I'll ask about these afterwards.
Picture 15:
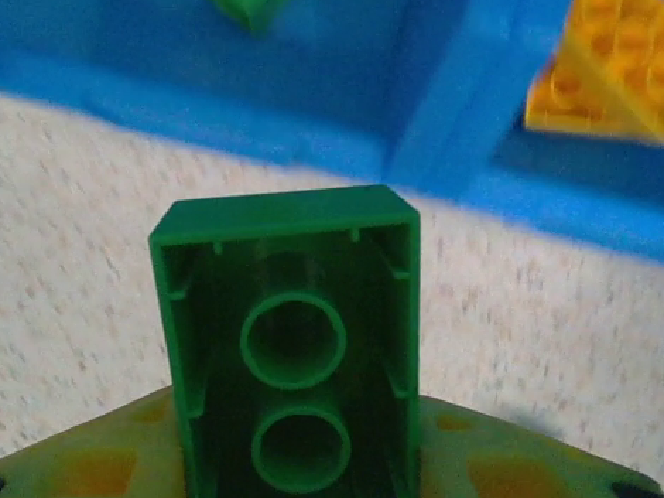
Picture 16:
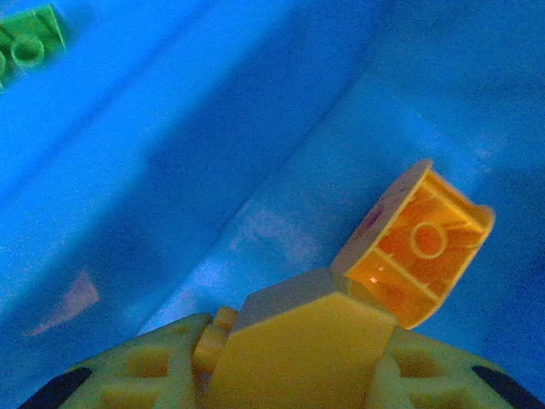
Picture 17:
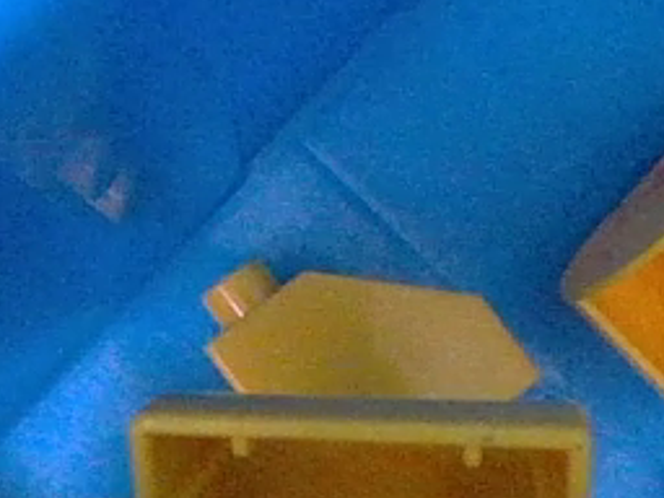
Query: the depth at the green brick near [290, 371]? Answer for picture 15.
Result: Around 3.1 inches
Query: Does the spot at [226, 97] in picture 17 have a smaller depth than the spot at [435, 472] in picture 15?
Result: No
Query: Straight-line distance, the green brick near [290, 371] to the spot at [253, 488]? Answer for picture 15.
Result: Around 0.9 inches
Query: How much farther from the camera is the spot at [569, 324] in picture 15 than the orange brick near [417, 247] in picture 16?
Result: 4.8 inches
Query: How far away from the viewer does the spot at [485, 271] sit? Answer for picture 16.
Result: Around 6.3 inches
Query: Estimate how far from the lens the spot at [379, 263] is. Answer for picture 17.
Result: Around 6.2 inches
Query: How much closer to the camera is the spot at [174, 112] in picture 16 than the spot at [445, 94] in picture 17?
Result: 4.4 inches
